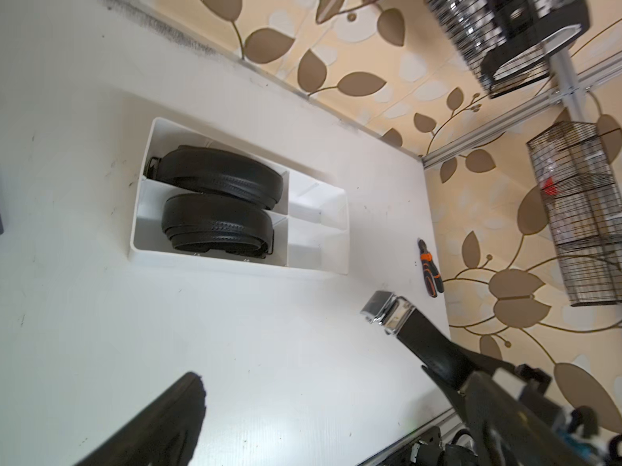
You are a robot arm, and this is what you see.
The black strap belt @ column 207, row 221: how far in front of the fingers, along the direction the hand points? 21.0 cm.
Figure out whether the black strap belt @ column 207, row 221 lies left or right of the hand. Left.
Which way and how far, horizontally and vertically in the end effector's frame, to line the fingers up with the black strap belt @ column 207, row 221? Left 14.5 cm, then down 3.3 cm.
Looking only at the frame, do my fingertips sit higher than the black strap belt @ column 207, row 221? No.
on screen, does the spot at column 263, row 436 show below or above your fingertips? Below.
